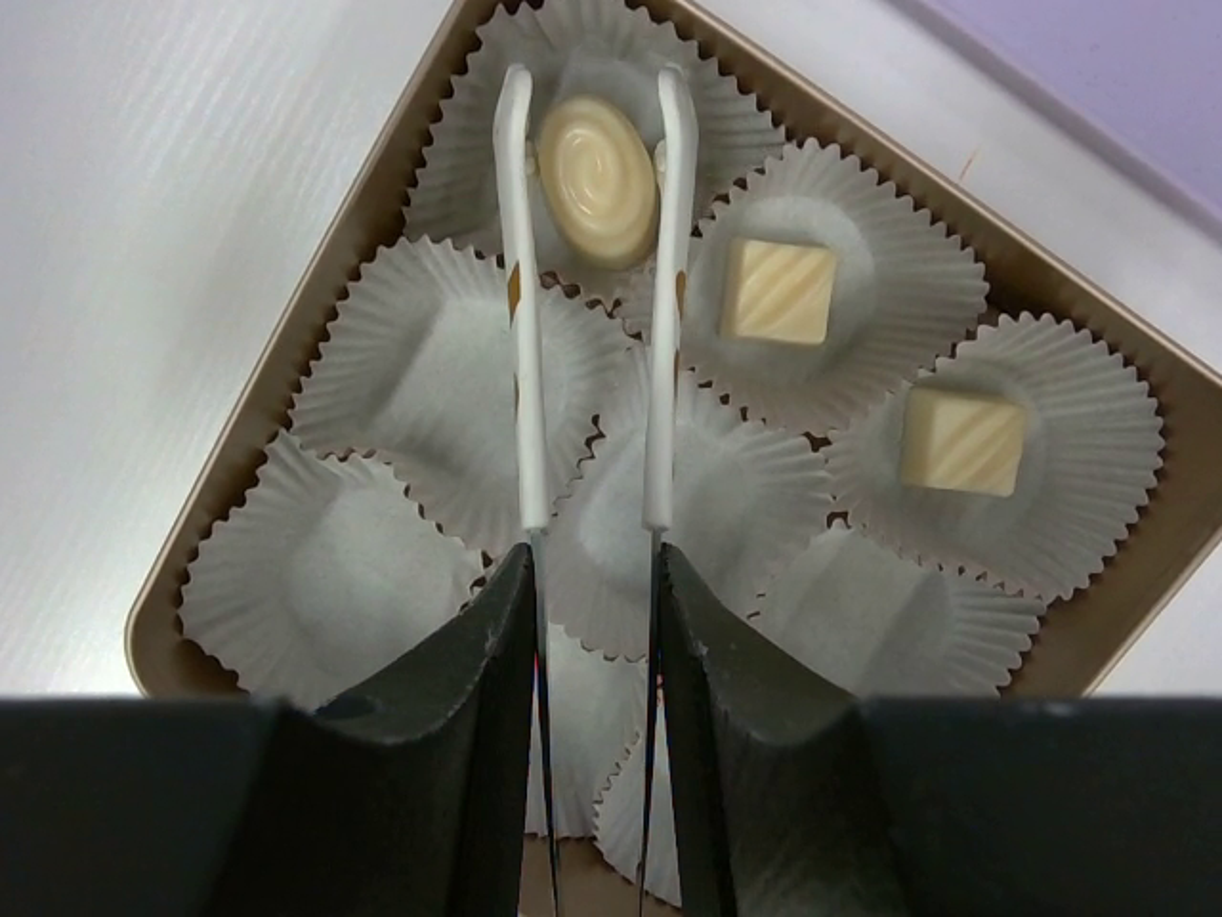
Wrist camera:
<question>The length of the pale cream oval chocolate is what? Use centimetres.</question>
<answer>about 3.6 cm</answer>
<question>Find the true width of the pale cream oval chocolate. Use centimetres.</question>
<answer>about 2.4 cm</answer>
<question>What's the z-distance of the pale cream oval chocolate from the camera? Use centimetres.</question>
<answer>about 15.3 cm</answer>
